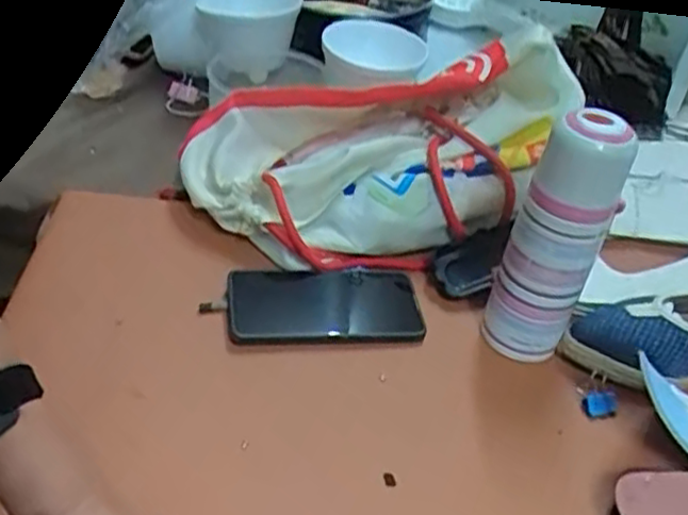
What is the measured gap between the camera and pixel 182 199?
72.0 centimetres

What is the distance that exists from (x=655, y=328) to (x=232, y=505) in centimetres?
34.0

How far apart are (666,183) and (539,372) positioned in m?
0.288

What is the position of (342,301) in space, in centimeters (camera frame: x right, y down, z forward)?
(-0.1, 3.8, 61.7)

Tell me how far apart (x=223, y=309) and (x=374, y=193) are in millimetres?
170

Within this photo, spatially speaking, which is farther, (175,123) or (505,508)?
(175,123)

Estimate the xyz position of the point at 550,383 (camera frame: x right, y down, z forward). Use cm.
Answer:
(16.3, 10.0, 57.2)

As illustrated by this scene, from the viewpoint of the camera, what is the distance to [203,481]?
47.6 centimetres

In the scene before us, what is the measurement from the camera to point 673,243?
0.705m

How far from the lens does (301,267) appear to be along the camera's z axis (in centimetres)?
62.8

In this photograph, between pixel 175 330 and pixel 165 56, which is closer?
pixel 175 330

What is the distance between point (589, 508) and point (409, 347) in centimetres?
18.3

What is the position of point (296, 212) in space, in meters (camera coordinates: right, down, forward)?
(-0.042, -0.040, 0.635)

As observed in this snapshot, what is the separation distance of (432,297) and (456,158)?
12.8cm

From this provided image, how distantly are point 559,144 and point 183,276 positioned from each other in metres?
0.324

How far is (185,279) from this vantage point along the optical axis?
0.616 meters

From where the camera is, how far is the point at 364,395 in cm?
55.3

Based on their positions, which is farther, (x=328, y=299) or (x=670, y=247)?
(x=670, y=247)

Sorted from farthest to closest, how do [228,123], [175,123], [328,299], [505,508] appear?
[175,123] > [228,123] > [328,299] > [505,508]

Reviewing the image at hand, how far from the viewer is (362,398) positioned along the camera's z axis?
0.551 meters

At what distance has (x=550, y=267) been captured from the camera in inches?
20.74

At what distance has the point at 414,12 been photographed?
3.730 feet

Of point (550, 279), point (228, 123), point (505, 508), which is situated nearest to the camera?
point (505, 508)
